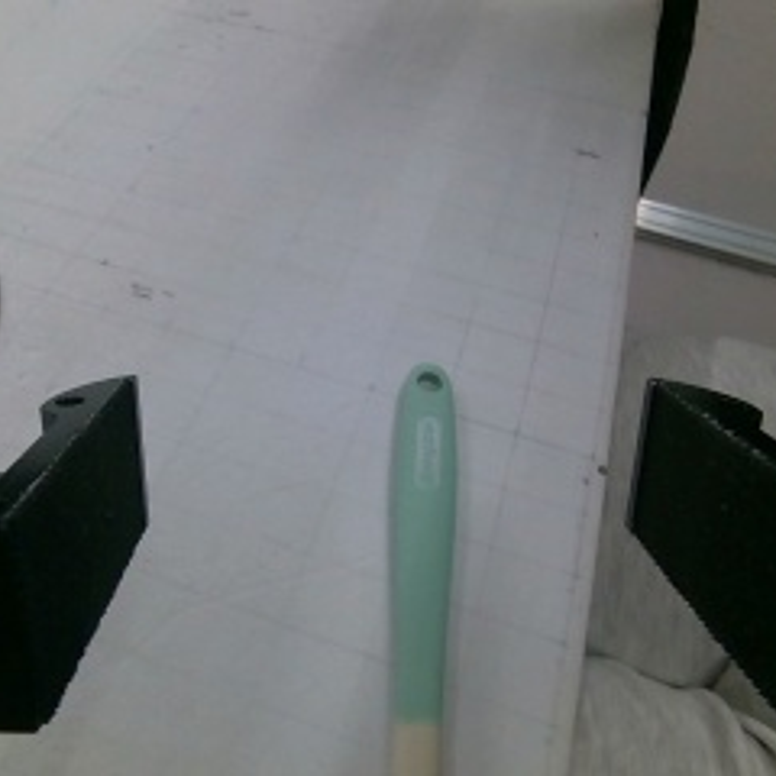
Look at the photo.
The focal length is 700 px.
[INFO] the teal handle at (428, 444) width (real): 1.6 centimeters
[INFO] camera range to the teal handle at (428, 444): 21.2 centimeters
